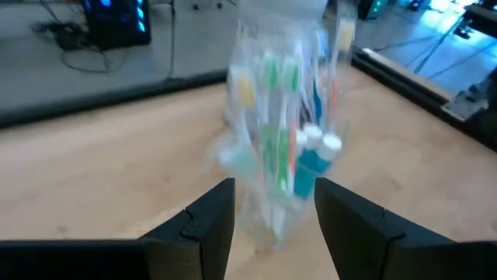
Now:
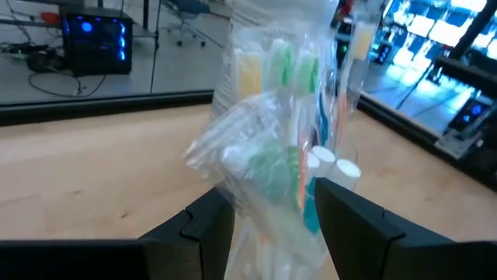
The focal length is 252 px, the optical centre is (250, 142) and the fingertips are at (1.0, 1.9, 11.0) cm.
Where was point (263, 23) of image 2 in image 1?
[258, 28]
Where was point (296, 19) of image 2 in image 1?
[285, 22]
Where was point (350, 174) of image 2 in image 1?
[333, 147]
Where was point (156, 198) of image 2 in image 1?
[188, 168]
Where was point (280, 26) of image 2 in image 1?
[269, 38]
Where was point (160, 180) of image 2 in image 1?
[190, 153]
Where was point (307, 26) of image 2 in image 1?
[296, 28]
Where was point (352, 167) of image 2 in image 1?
[336, 141]
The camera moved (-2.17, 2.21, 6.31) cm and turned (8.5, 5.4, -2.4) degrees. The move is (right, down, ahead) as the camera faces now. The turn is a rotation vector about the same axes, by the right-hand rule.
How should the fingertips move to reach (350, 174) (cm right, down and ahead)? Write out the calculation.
Match in image 1: (333, 147)
Lens distortion: small
Without the rotation = (333, 147) rotated by (-8.5, -5.4, 2.4) degrees = (307, 187)
Shift in x = 307 - 350 = -43 px
Pixels from centre = 307 - 250 = 57 px
Depth = (focal length * move right - pixels from centre * move ahead) / shift = (252 * (-2.17) - 57 * 6.31) / (-43) = (-546.84 - 359.67) / (-43) = -906.51 / (-43) = 21.1 cm
Right of the camera = (x - centre x) * depth / focal length = (350 - 250) * 21.1 / 252 = 8.4 cm
Down from the camera = (y - centre y) * depth / focal length = (174 - 142) * 21.1 / 252 = 2.7 cm
Offset = (right, down, depth) - fingertips = (8.4, 2.7, 21.1) - (1.0, 1.9, 11.0) = (7.4, 0.8, 10.1) cm
If I closed now, would that point be between the fingertips? no
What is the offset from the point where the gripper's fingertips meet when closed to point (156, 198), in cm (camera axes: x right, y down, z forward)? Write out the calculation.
Match in image 1: (188, 168)
Lens distortion: small
Without the rotation = (188, 168) rotated by (-8.5, -5.4, 2.4) degrees = (158, 205)
Shift in y = 205 - 198 = 7 px, too small to triangulate
Depth by eye ~ 25.3 cm
Right of the camera = (x - centre x) * depth / focal length = (156 - 250) * 25.3 / 252 = -9.4 cm
Down from the camera = (y - centre y) * depth / focal length = (198 - 142) * 25.3 / 252 = 5.6 cm
Offset = (right, down, depth) - fingertips = (-9.4, 5.6, 25.3) - (1.0, 1.9, 11.0) = (-10.4, 3.7, 14.3) cm
If I closed now, would that point be between the fingertips? no
